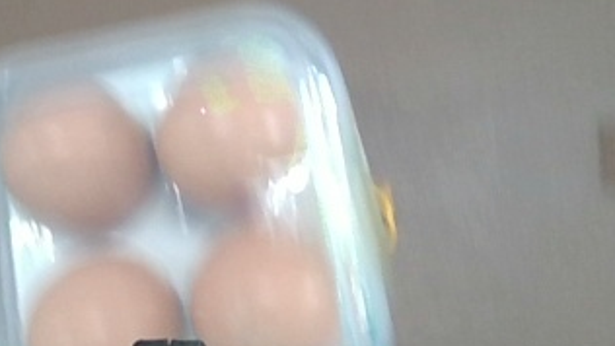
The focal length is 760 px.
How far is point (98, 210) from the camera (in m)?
0.20
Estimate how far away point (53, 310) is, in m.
0.20
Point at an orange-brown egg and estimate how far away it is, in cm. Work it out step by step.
Location: (263, 306)
Edge pixels: (191, 302), (335, 302)
Size in pixels = 335 - 191 = 144 px
True size ≈ 3.6 cm
Distance = focal length × true size / size in pixels = 760 × 3.6 / 144 = 19.0 cm
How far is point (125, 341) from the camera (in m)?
0.19
